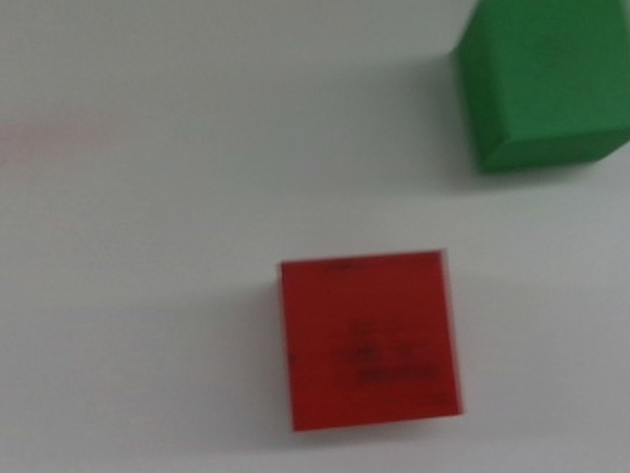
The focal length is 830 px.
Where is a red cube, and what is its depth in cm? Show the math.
Position in the image: (369, 341)
Edge pixels: (285, 347), (451, 331)
Span in the image = √((451 - 285)² + (347 - 331)²) = 167 px
Real span ≈ 4.8 cm
Distance from the camera = focal length · real span / span in the image = 830 · 4.8 / 167 = 23.9 cm
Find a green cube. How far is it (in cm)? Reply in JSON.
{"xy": [555, 76], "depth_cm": 26.2}
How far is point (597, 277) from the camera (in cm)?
30.0
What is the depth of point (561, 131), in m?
0.260
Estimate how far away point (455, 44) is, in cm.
30.9
